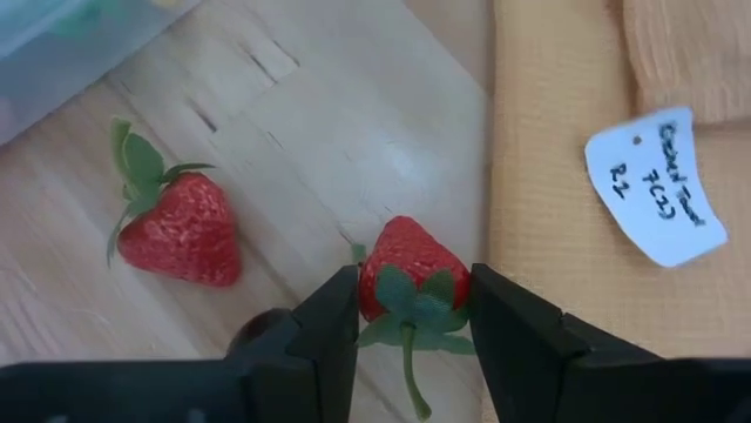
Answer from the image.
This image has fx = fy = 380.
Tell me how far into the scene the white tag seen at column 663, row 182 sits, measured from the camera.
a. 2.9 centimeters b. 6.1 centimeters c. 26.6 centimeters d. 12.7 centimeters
d

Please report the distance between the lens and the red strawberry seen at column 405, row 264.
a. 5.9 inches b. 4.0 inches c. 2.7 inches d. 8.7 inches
b

